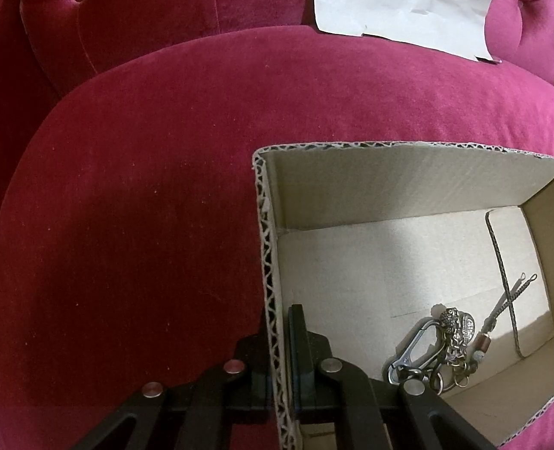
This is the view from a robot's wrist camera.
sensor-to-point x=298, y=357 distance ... 7.7 cm.
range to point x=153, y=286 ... 13.3 cm.
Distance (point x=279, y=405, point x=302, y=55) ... 26.9 cm.
